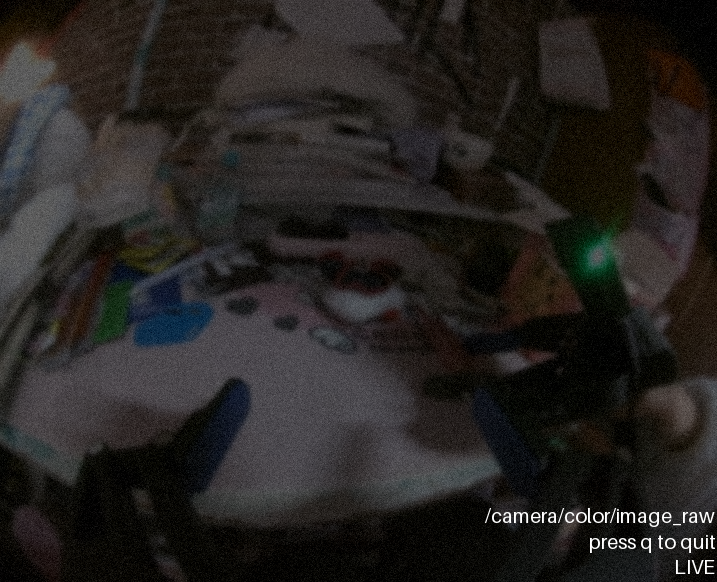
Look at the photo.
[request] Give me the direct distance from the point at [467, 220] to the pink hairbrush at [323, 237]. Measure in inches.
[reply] 11.3 inches
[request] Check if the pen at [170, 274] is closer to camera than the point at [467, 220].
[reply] Yep
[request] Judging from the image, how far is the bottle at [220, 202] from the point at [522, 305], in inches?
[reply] 14.8 inches
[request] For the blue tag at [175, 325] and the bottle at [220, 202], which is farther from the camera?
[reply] The bottle
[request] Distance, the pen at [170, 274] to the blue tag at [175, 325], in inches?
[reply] 2.6 inches
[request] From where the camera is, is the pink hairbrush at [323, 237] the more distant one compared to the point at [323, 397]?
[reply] Yep
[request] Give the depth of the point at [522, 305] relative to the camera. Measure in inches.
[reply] 11.7 inches
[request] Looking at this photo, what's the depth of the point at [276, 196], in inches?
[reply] 11.9 inches
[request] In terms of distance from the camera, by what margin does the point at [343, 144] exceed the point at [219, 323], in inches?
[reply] 5.3 inches
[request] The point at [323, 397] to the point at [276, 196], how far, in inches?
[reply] 9.5 inches
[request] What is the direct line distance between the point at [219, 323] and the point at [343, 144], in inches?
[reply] 11.2 inches
